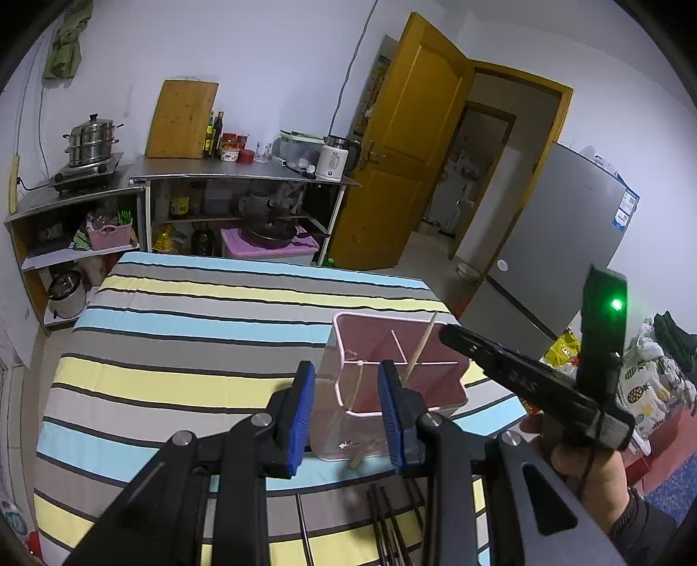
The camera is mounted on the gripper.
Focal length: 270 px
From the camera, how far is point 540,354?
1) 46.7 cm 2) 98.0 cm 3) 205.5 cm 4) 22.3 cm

2) 98.0 cm

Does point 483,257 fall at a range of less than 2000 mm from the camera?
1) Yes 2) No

2) No

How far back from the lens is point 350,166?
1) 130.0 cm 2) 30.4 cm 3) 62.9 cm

1) 130.0 cm

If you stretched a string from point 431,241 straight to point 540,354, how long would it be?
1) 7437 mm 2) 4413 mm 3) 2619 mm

3) 2619 mm

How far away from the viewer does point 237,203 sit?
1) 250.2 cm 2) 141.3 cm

2) 141.3 cm

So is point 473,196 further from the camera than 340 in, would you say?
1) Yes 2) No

2) No

